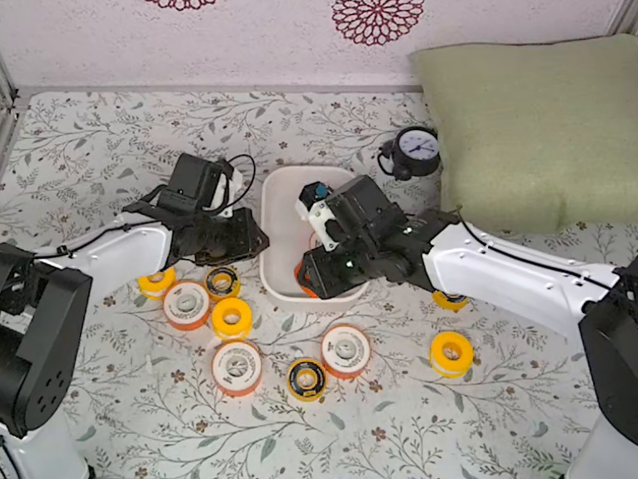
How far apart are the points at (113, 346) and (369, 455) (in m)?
0.390
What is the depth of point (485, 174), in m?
0.962
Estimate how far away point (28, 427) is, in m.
0.481
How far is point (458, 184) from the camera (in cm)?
99.1
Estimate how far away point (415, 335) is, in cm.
92.3
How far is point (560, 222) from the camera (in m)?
0.970
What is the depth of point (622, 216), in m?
0.940
